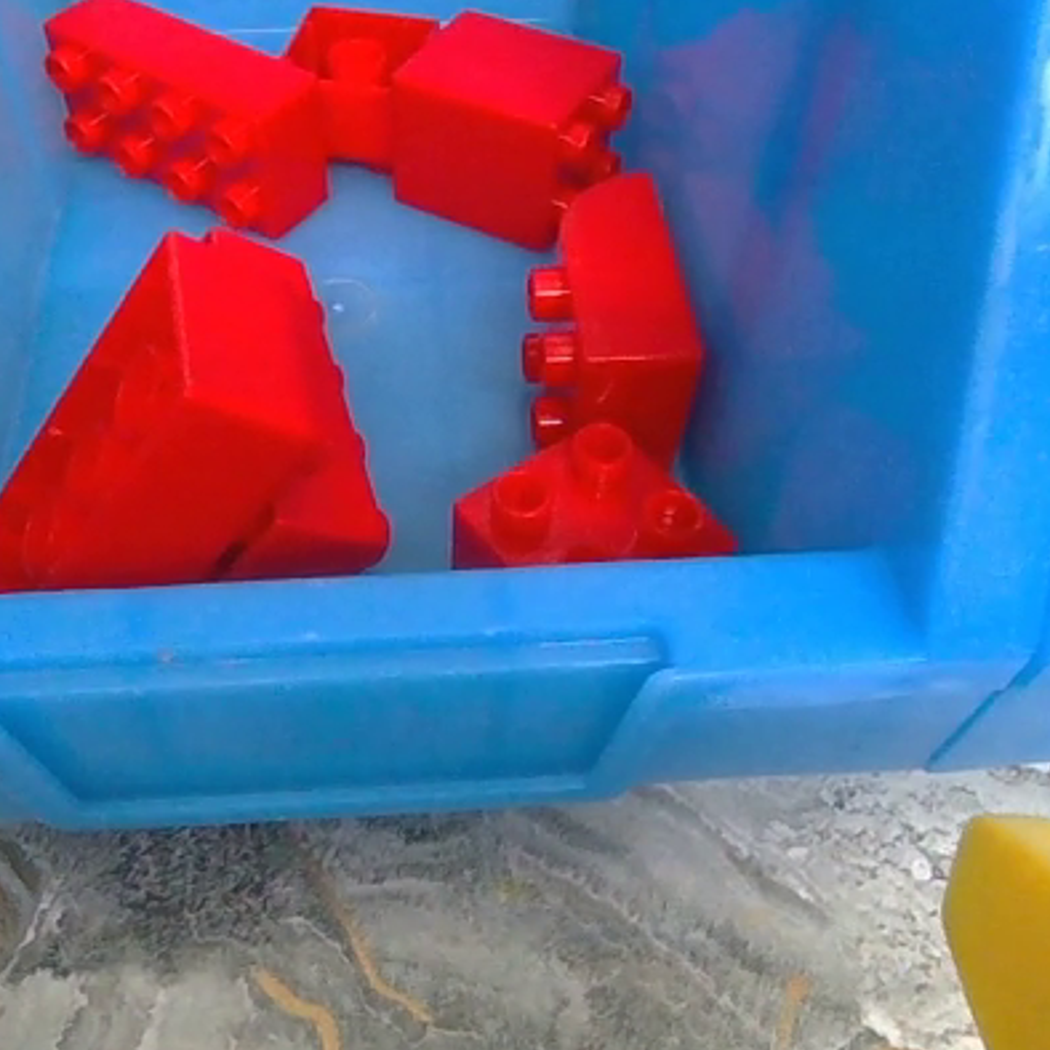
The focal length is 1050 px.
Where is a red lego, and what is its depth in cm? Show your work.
Location: (203, 115)
Opposite edges: (47, 59), (327, 171)
Size in pixels = sqrt((327 - 47)^2 + (171 - 59)^2) = 302 px
Real size ≈ 6.6 cm
Depth = focal length * real size / size in pixels = 1050 * 6.6 / 302 = 22.9 cm
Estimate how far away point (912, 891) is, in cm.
15.0
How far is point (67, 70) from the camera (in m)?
0.226
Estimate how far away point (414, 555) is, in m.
0.181
